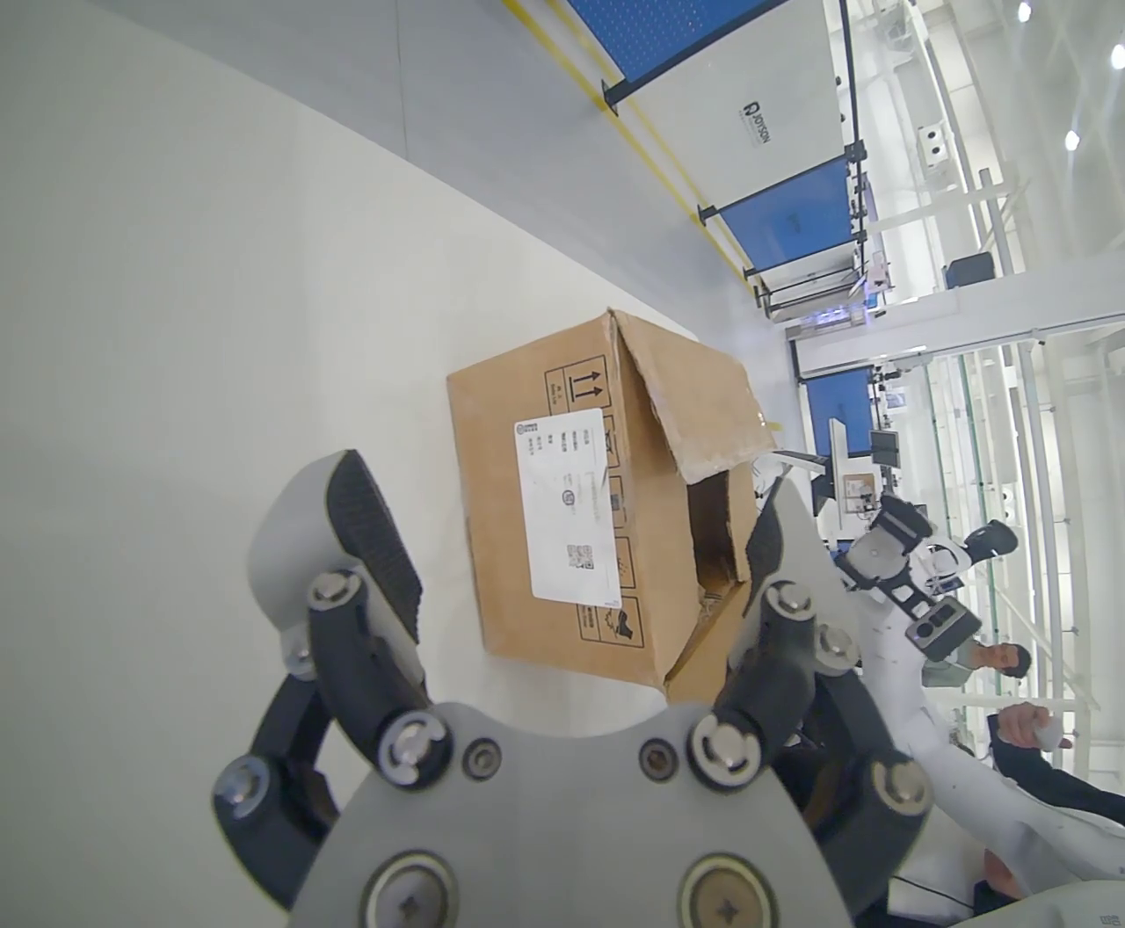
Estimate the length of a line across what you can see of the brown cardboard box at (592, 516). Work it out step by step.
Physical span ≈ 24.6 cm
Edge pixels: (567, 668), (627, 315)
Span in the image = √((627 - 567)² + (668 - 315)²) = 358 px
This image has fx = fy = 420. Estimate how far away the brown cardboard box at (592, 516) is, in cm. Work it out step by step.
Distance from the camera = focal length · physical span / span in the image = 420 · 24.6 / 358 = 28.9 cm
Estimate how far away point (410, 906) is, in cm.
4.6
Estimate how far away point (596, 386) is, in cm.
27.6
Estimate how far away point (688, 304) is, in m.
2.697
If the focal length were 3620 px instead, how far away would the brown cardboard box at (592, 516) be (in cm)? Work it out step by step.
Distance from the camera = focal length · physical span / span in the image = 3620 · 24.6 / 358 = 248.7 cm
